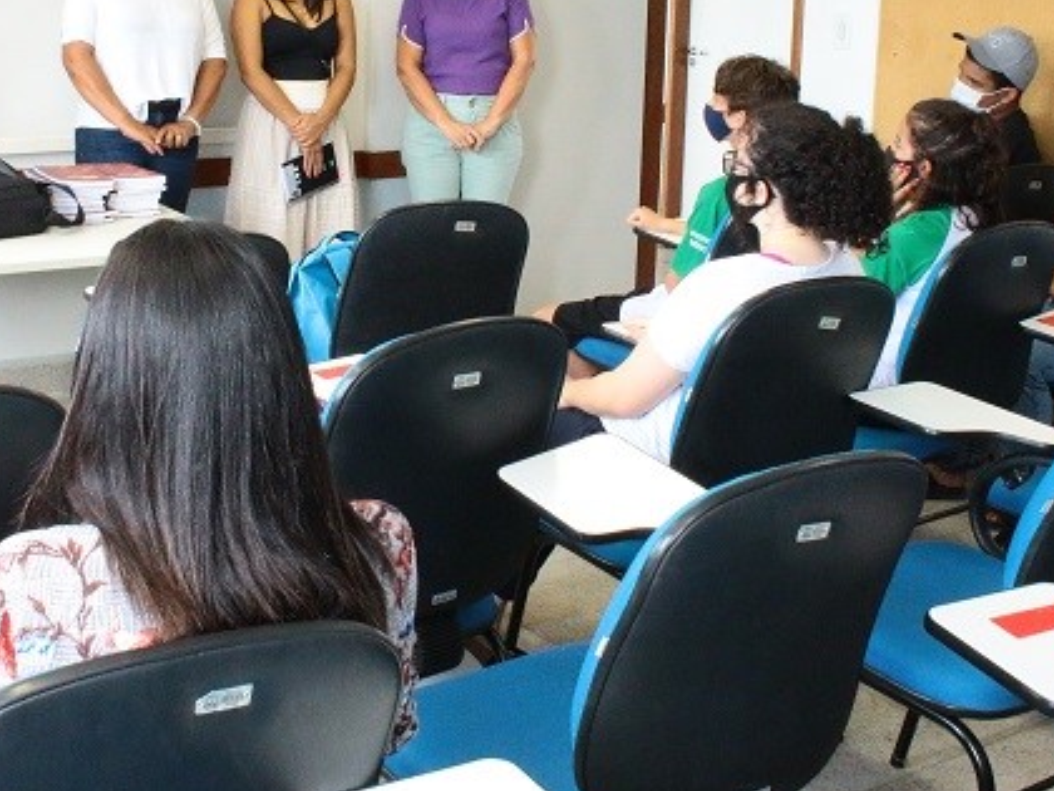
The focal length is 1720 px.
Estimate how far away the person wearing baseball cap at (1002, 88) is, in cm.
493.4
